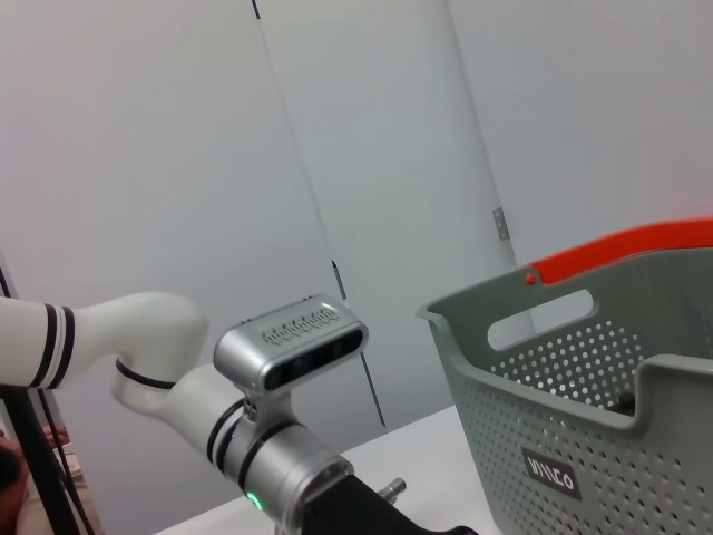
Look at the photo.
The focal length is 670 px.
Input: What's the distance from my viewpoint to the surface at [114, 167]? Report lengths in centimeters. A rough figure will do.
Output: That's 90 cm.
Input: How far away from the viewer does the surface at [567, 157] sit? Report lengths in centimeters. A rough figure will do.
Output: Approximately 78 cm.
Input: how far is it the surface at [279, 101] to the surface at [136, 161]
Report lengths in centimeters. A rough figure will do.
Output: Roughly 21 cm.
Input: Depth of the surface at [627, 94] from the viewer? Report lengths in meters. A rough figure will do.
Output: 0.67 m, roughly.
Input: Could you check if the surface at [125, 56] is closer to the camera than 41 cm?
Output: No
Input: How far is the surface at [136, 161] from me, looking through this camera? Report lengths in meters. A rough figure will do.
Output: Roughly 0.90 m.
